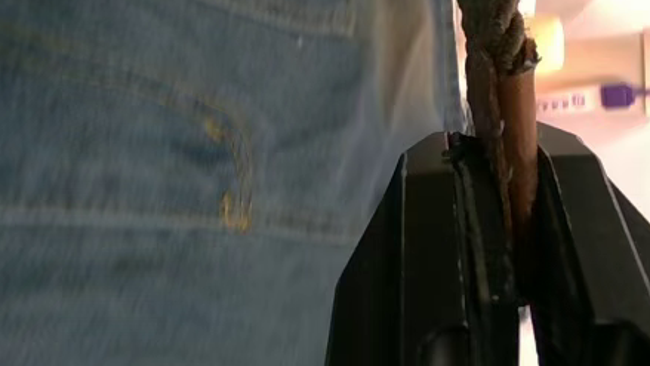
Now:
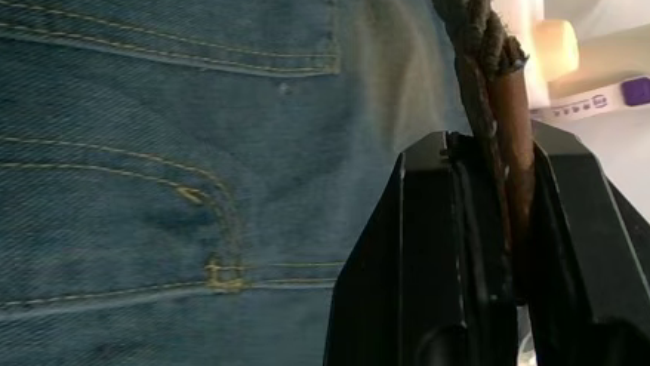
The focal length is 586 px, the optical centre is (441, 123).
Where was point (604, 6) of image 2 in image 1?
[592, 10]
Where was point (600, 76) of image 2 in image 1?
[581, 77]
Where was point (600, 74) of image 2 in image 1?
[581, 75]
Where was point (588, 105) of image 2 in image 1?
[567, 104]
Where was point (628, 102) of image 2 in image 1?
[605, 105]
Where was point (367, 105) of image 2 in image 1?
[372, 72]
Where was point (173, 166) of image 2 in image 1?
[201, 102]
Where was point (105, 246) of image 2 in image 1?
[137, 168]
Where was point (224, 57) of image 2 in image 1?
[253, 3]
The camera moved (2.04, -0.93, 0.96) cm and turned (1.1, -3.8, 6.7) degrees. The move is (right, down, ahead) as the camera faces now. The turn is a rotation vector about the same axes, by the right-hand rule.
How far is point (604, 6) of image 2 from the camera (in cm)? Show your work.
Same point in image 1: (592, 10)
Lens distortion: small
Without the rotation = (592, 10) rotated by (-1.1, 3.8, -6.7) degrees = (620, 0)
Disparity in x = 620 - 604 = 16 px
Pixels from centre = 620 - 441 = 179 px
Depth = (focal length * move right - pixels from centre * move ahead) / disparity = (586 * 2.04 - 179 * 0.96) / 16 = (1195.44 - 171.84) / 16 = 1023.6 / 16 = 64.0 cm
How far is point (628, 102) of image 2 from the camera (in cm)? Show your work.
Same point in image 1: (605, 105)
Lens distortion: small
Without the rotation = (605, 105) rotated by (-1.1, 3.8, -6.7) degrees = (645, 94)
Disparity in x = 645 - 628 = 17 px
Pixels from centre = 645 - 441 = 204 px
Depth = (focal length * move right - pixels from centre * move ahead) / disparity = (586 * 2.04 - 204 * 0.96) / 17 = (1195.44 - 195.84) / 17 = 999.6 / 17 = 58.8 cm
